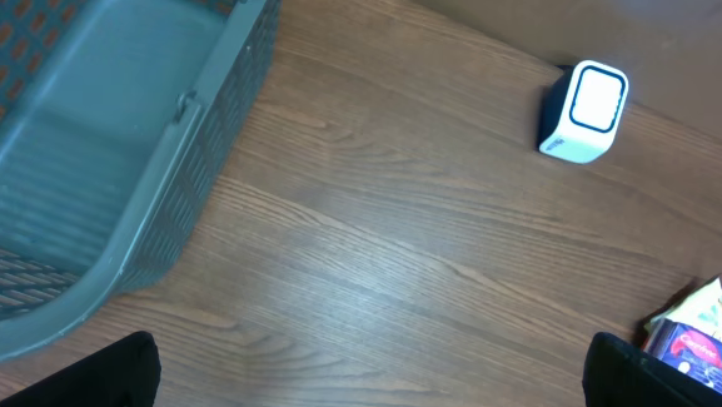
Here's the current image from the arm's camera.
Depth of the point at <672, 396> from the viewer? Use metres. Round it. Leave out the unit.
0.06

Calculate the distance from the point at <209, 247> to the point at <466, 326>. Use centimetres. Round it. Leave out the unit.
34

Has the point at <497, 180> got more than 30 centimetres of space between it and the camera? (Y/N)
Y.

